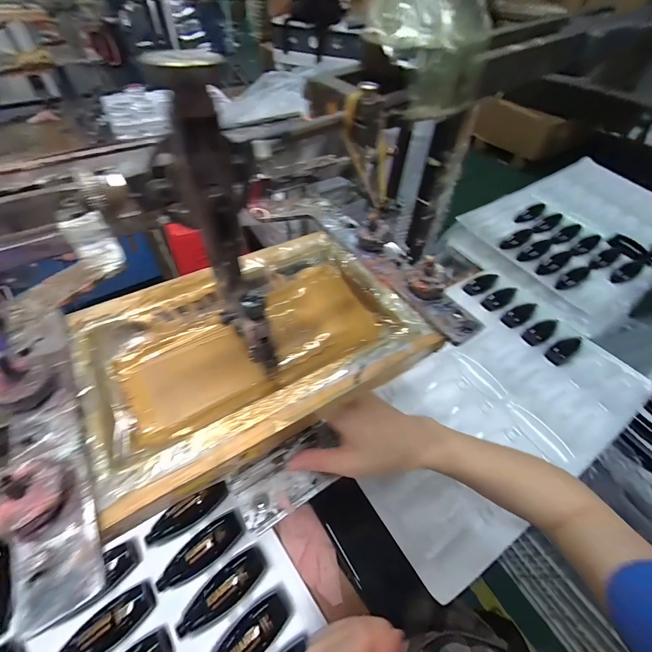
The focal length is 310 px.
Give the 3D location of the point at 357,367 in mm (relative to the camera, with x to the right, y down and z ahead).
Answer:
(22, 29, 212)

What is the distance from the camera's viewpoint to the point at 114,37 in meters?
1.318

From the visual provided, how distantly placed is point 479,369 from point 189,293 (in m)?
0.499

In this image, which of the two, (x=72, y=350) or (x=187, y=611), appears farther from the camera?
(x=187, y=611)

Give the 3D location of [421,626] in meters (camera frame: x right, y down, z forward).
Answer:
(0.136, 0.429, 0.445)

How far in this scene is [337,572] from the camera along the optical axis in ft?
1.264

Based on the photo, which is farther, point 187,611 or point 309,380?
point 187,611

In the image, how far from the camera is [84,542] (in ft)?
0.466

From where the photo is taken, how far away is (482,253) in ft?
2.502

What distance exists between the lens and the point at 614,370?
1.855 feet

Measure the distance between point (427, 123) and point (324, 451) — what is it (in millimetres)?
562

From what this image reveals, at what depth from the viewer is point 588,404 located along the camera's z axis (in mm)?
526

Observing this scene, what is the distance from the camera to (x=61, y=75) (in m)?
1.238

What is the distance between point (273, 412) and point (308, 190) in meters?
0.326

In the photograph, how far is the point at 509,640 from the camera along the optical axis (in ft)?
1.510

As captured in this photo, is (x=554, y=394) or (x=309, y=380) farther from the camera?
(x=554, y=394)

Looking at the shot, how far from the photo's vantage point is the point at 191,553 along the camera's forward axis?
364 millimetres

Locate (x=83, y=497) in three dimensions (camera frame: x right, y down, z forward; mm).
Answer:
(-121, 86, 155)

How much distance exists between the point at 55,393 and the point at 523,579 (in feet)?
4.841

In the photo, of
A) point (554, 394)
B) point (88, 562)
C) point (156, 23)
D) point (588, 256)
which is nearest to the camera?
point (88, 562)

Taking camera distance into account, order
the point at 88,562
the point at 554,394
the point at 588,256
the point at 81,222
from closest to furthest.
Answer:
the point at 88,562
the point at 81,222
the point at 554,394
the point at 588,256

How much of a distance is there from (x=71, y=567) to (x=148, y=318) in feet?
0.511

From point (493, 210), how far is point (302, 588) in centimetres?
89.4
